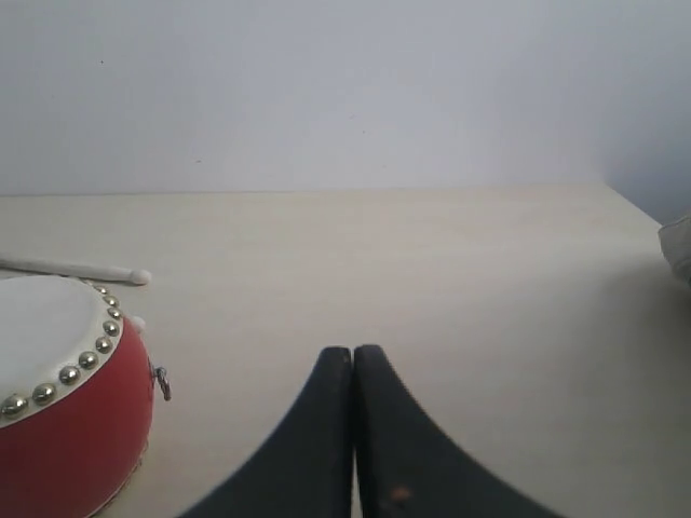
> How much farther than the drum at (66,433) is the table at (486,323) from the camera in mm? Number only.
192
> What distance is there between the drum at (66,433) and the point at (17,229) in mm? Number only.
426
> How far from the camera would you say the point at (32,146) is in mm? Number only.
656
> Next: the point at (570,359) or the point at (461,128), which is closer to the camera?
point at (570,359)
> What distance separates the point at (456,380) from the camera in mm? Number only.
392
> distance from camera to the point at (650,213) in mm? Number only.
751
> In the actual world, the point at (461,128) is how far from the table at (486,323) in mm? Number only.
299
